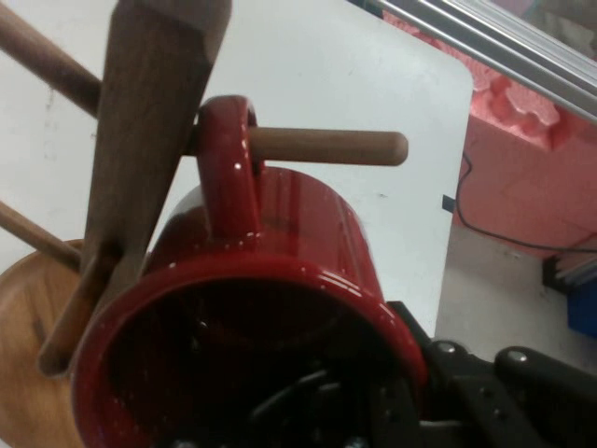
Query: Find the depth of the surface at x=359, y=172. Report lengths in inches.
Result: 21.6 in
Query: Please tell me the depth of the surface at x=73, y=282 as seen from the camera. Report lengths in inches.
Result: 15.7 in
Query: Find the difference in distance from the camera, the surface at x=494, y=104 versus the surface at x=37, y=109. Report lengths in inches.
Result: 23.5 in
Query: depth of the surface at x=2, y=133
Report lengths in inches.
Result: 17.3 in
